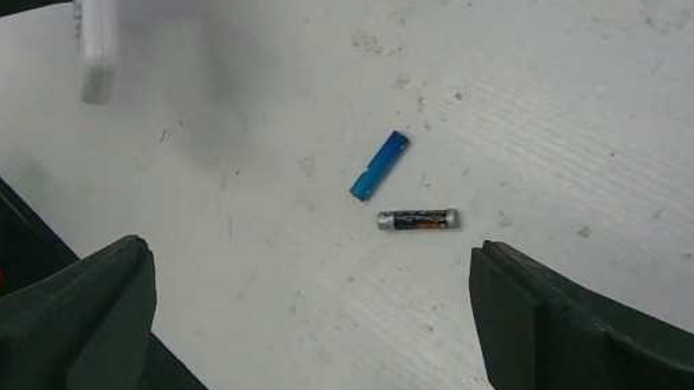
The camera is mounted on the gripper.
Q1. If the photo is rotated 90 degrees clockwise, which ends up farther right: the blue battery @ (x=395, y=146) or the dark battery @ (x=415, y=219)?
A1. the blue battery

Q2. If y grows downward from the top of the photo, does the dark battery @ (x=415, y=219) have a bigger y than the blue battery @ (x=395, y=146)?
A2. yes

